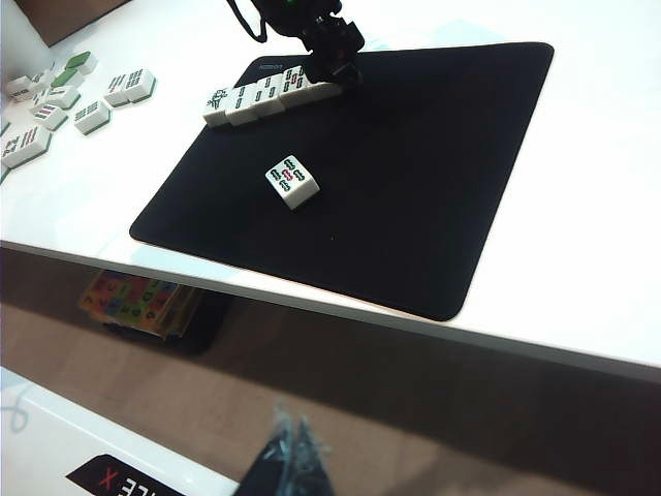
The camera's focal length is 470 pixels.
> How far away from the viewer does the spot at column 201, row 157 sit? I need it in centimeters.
It's 52.7 centimeters away.
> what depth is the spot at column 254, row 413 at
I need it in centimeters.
Around 122.2 centimeters.
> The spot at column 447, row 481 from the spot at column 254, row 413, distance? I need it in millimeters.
About 508 millimeters.
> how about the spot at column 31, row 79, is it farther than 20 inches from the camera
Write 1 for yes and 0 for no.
1
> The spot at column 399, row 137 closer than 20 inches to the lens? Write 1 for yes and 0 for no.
1
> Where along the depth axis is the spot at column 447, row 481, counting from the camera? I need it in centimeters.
I'd say 98.3 centimeters.
